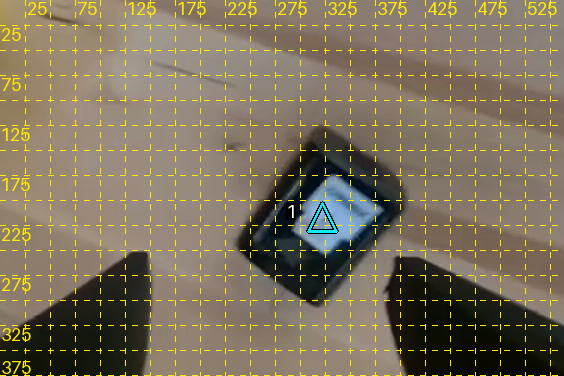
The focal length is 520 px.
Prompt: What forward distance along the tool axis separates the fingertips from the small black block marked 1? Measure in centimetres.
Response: 5.0 centimetres.

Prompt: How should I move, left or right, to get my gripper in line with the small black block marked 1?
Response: Right.

